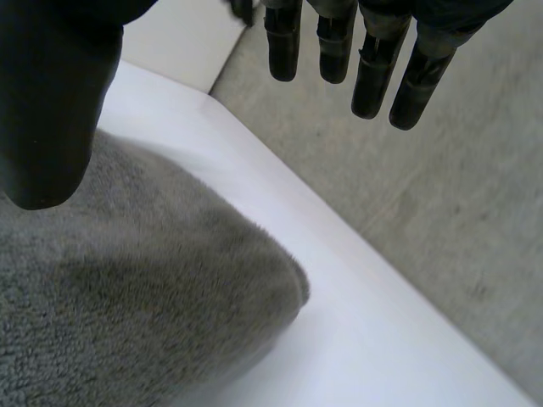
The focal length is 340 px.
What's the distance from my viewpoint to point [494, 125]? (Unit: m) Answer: 0.533 m
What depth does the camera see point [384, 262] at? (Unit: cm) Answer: 61.3 cm
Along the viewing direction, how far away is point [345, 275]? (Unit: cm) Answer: 48.6 cm
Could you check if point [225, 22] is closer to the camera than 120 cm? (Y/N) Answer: Y
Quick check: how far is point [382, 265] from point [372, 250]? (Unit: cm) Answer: 4.2 cm
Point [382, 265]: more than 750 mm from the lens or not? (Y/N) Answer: N
